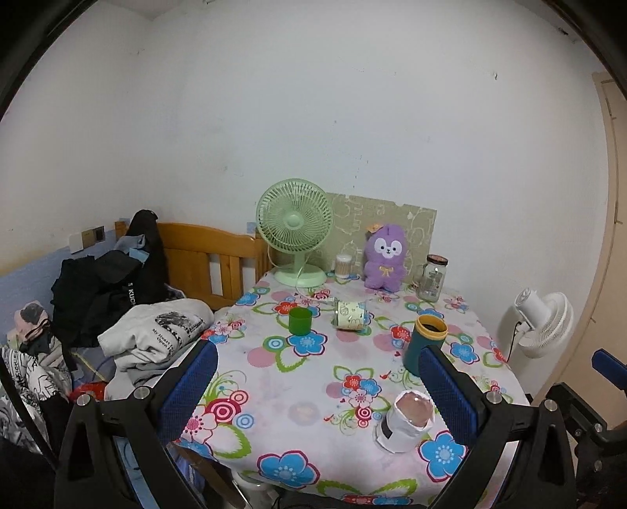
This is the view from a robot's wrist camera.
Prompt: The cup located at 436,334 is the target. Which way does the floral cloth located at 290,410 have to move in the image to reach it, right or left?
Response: right

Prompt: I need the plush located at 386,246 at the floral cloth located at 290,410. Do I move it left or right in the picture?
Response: left

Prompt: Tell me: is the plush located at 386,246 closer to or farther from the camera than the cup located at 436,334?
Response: farther

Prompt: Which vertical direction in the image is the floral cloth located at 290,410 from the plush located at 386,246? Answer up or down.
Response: down

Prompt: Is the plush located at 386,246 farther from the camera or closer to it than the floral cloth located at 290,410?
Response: farther

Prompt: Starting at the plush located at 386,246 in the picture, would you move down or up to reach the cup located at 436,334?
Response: down

